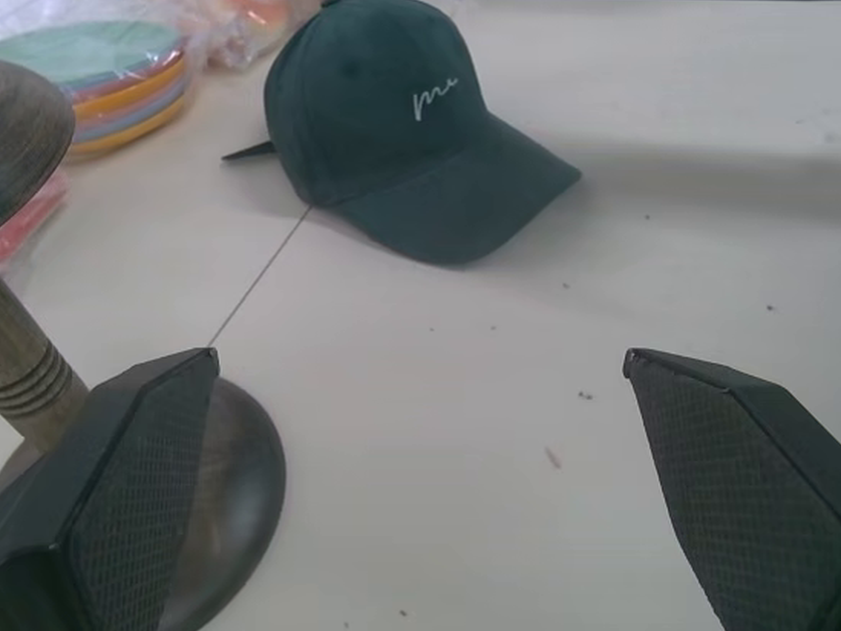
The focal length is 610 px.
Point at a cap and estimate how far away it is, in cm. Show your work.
Position in the image: (386, 137)
Edge pixels: (305, 24), (494, 249)
Apparent span = √((494 - 305)² + (249 - 24)²) = 294 px
True span ≈ 20.7 cm
Distance from the camera = focal length · true span / apparent span = 610 · 20.7 / 294 = 42.9 cm
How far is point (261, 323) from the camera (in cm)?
37.6
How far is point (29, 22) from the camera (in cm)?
60.6
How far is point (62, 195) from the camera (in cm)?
48.5
